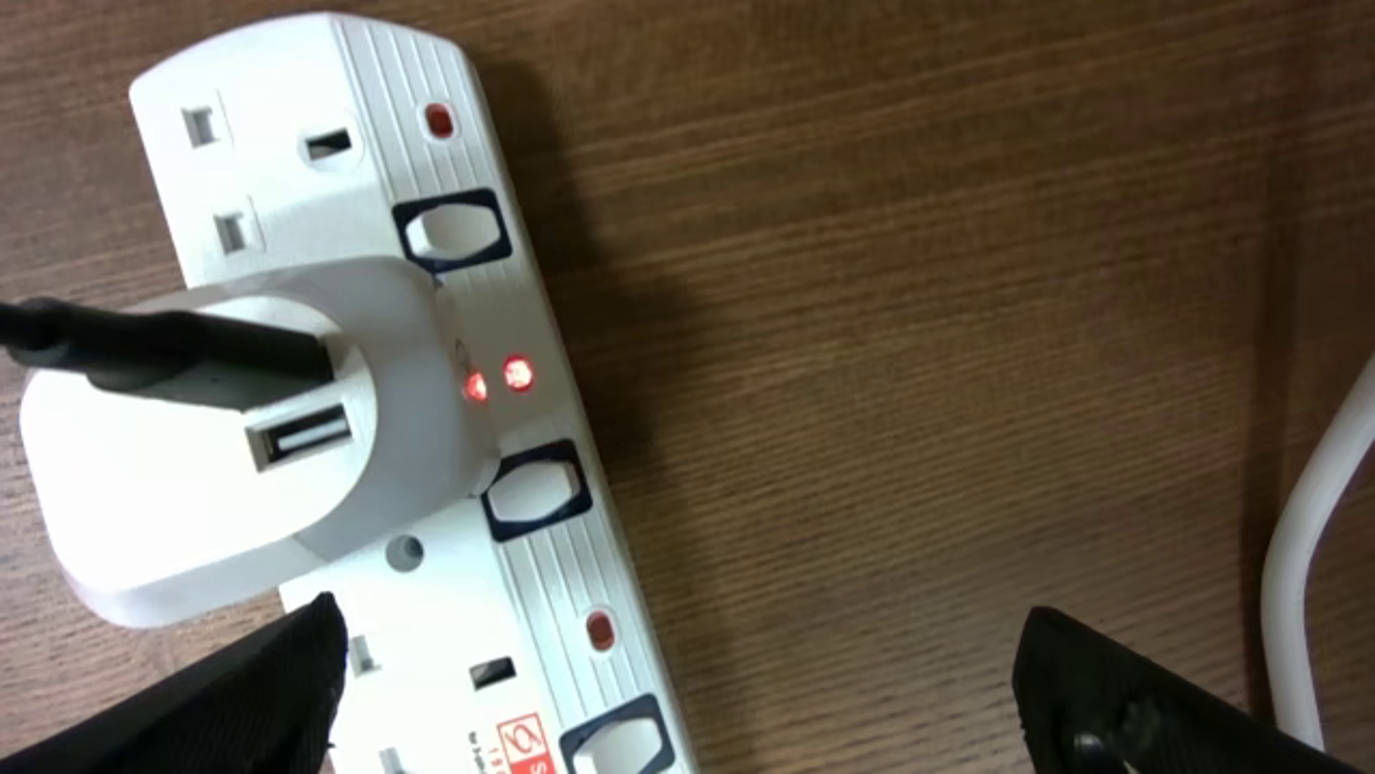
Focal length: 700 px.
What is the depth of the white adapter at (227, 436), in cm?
10.1
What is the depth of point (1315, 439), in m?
0.166
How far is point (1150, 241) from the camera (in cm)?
16.6
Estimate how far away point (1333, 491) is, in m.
0.160
